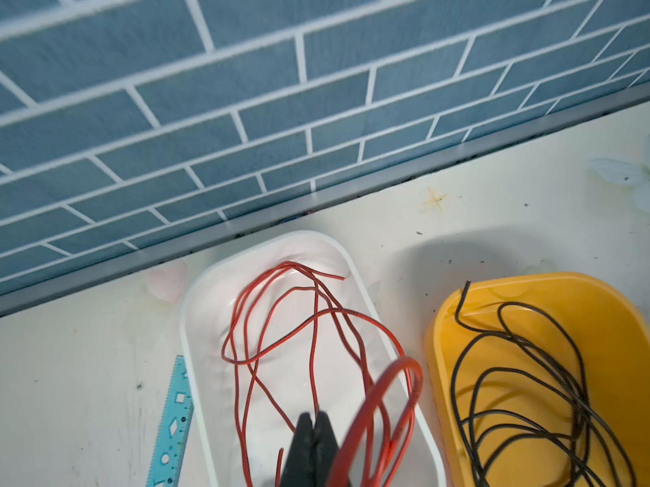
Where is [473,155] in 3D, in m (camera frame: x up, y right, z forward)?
(0.108, 0.198, 0.388)

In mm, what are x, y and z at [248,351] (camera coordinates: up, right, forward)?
(-109, -83, 281)

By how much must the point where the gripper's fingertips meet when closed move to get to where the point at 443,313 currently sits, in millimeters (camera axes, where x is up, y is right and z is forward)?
(3, 104, 140)

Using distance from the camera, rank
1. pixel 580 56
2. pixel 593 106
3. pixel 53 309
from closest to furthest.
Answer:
pixel 53 309 → pixel 580 56 → pixel 593 106

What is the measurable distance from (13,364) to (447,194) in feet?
1.78

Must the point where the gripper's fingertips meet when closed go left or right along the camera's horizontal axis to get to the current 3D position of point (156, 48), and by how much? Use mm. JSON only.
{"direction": "left", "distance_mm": 105}

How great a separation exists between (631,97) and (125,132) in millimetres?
611

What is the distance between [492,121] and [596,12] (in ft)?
0.37

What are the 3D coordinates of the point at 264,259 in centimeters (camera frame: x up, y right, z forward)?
(-1.7, -6.3, 27.7)

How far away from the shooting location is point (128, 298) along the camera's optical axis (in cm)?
31.0

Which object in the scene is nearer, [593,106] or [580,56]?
[580,56]

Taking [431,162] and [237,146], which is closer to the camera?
[237,146]

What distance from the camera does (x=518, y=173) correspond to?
0.35 m

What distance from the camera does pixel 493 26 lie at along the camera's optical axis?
10.22 inches

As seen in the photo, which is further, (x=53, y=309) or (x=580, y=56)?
(x=580, y=56)

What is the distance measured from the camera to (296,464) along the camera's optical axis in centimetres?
6.5

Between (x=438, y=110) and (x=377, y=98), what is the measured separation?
90mm

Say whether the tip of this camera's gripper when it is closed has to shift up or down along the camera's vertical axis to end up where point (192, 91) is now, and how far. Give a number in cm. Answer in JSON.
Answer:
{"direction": "up", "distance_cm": 16.6}

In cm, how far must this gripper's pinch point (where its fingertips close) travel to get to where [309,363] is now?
19.4

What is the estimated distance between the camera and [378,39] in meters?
0.23

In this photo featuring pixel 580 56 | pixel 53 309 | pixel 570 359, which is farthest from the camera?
pixel 580 56

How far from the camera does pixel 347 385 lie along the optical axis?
26.6 cm

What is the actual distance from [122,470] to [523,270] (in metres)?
0.46

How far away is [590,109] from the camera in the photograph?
405 millimetres

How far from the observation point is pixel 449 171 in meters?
0.36

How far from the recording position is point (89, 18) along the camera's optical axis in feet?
0.53

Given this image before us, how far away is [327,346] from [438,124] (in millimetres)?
278
